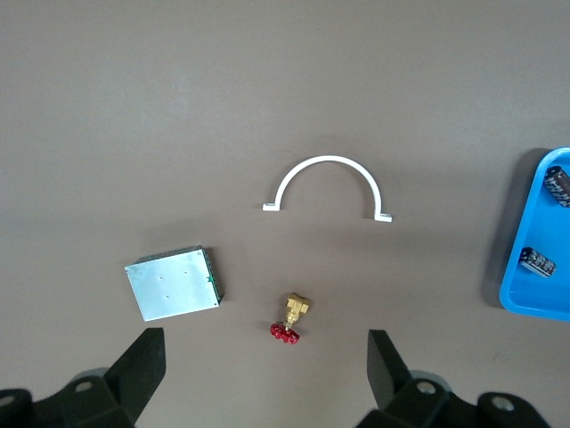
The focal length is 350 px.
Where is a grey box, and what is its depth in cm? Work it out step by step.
Position in the image: (173, 283)
Opposite edges: (133, 292), (213, 275)
Size in the image = sqrt((213 - 133)^2 + (292 - 275)^2) = 82 px
True size: about 13.2 cm
Distance = focal length * true size / size in the image = 350 * 13.2 / 82 = 56.3 cm
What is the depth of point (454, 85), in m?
0.505
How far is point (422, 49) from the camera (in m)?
0.497
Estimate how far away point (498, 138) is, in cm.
51.9
